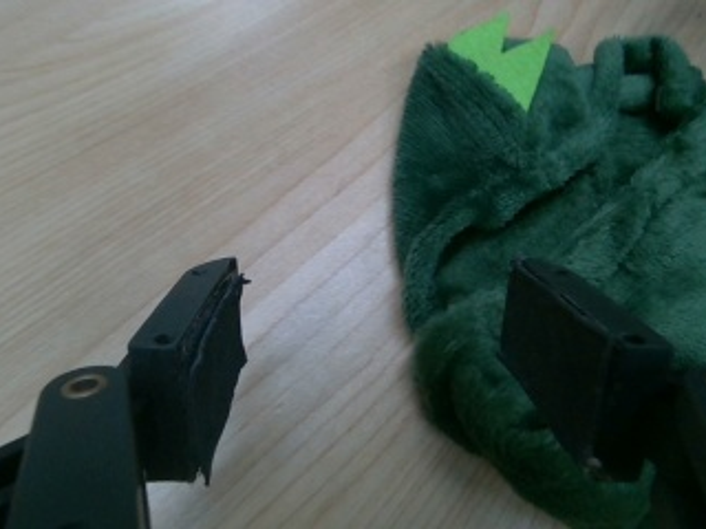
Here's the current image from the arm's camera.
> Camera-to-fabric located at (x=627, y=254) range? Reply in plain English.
I'd say 12.8 centimeters.
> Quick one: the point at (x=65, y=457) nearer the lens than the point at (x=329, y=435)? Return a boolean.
true
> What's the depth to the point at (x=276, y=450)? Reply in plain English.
Roughly 12.6 centimeters.
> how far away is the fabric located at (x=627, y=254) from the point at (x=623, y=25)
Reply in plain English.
Somewhere around 12.6 centimeters.
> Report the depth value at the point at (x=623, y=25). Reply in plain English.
Approximately 20.1 centimeters.
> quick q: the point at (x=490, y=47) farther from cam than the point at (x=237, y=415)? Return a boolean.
true
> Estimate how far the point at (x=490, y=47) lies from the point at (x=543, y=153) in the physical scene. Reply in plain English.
Close to 4.1 centimeters.
